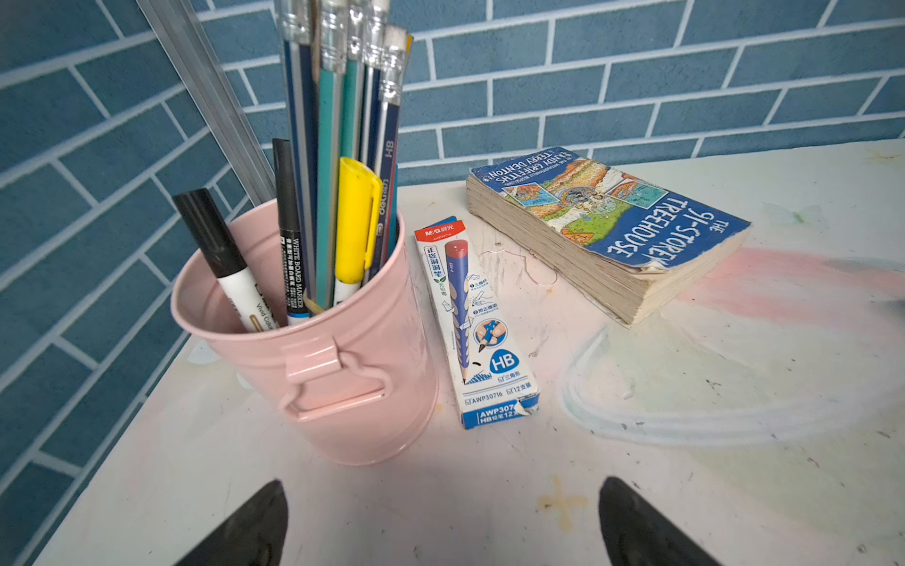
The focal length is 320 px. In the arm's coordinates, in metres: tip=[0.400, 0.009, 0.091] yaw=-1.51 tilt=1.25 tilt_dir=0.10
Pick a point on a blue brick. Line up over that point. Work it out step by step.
Blue brick: at (642, 28)
Where the gripper would land: (460, 542)
Offset right in the image ≈ 0.209 m
Offset up in the image ≈ 0.382 m
Image right, in the arm's axes = (cos(yaw), sin(yaw)) = (cos(-1.51), sin(-1.51)) = (0.061, -0.998)
Image up, in the arm's axes = (-sin(yaw), cos(yaw)) = (0.998, 0.061)
Move = offset right × image right + offset up × image up = 0.209 × (0.061, -0.998) + 0.382 × (0.998, 0.061) = (0.394, -0.185) m
New position = tip + move = (0.400, 0.009) + (0.394, -0.185) = (0.794, -0.176) m
Distance to move = √(0.394² + (-0.185)²) = 0.435 m
Lined up to begin with (within 0.02 m)? 0.435 ≥ 0.02, so no
